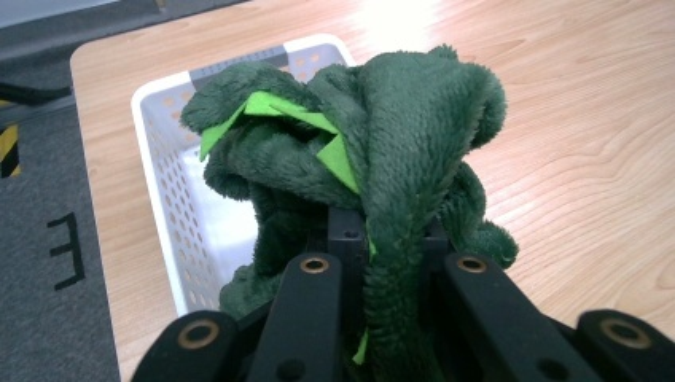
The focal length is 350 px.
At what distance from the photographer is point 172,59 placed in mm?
378

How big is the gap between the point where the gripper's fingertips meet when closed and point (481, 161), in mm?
254

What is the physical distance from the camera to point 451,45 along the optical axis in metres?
0.398

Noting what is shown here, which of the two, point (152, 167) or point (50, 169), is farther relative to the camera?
point (50, 169)

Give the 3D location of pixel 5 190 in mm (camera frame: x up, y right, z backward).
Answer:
(3, -923, -954)

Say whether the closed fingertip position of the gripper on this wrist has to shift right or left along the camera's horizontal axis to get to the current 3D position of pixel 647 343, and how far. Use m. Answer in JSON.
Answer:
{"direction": "right", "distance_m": 0.039}

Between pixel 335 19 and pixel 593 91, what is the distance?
300mm

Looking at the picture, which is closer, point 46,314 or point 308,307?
point 308,307

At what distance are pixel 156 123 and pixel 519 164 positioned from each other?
0.327 m

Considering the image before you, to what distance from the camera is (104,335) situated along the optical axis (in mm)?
808

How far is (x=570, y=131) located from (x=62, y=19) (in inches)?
60.19

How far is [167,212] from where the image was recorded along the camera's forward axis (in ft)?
0.749

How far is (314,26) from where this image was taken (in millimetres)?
405

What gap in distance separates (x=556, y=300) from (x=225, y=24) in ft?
1.435

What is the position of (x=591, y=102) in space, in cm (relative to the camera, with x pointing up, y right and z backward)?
(9.5, 27.1, -36.6)

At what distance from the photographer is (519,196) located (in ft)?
1.034

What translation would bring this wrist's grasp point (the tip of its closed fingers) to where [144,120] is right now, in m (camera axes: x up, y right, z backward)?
(0.060, -0.153, -0.141)

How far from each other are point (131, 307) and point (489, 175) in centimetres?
32.5

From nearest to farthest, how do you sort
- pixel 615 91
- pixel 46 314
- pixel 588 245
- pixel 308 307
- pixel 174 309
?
pixel 308 307
pixel 174 309
pixel 588 245
pixel 615 91
pixel 46 314

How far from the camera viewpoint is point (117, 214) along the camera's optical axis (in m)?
0.298

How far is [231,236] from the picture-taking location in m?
0.290

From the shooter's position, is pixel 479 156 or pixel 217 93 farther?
pixel 479 156

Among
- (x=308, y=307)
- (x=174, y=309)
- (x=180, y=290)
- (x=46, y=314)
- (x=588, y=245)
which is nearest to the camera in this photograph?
(x=308, y=307)

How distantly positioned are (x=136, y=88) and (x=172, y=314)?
0.239m

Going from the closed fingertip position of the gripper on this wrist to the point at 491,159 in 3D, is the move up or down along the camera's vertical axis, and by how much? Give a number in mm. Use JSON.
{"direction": "up", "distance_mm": 38}

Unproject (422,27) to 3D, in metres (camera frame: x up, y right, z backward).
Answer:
(0.194, 0.101, -0.409)

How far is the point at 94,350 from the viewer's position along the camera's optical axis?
0.793 meters
